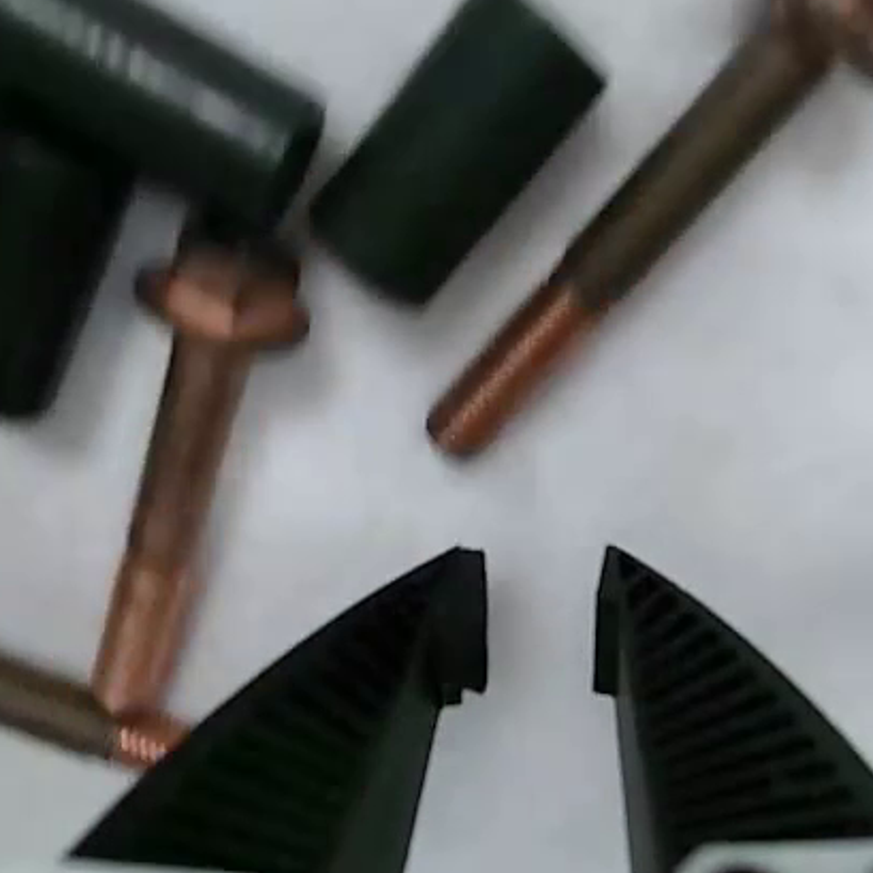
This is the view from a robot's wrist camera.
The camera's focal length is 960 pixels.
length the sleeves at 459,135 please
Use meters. 0.038
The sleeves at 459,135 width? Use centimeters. 1.8
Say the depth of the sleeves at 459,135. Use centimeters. 11.2
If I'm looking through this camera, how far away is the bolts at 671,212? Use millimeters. 123
